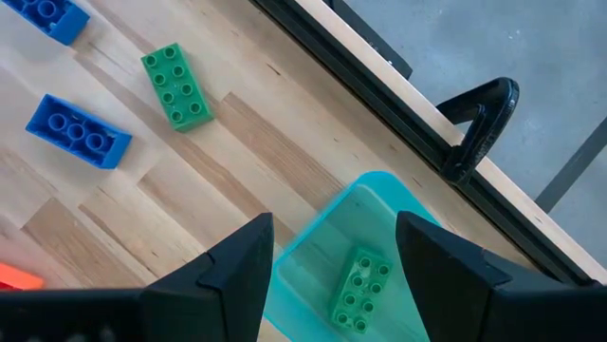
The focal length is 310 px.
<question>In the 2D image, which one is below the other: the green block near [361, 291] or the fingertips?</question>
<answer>the green block near [361, 291]</answer>
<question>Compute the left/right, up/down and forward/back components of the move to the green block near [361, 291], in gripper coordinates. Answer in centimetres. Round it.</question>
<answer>3 centimetres right, 13 centimetres down and 11 centimetres forward</answer>
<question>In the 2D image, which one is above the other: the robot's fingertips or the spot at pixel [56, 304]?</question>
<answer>the robot's fingertips</answer>
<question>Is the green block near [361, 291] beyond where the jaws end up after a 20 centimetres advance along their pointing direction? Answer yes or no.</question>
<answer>no</answer>
